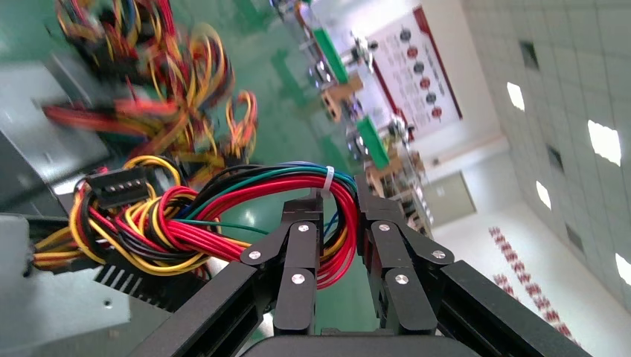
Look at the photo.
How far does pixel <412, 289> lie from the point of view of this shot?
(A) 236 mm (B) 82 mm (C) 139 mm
(B)
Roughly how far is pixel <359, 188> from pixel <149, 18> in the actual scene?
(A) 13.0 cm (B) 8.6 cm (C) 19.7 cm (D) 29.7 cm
(D)
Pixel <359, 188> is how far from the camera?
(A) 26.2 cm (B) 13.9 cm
(B)
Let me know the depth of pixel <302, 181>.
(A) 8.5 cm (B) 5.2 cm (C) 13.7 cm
(C)
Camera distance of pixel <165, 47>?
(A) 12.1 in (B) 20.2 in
(A)
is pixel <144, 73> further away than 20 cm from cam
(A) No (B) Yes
(B)
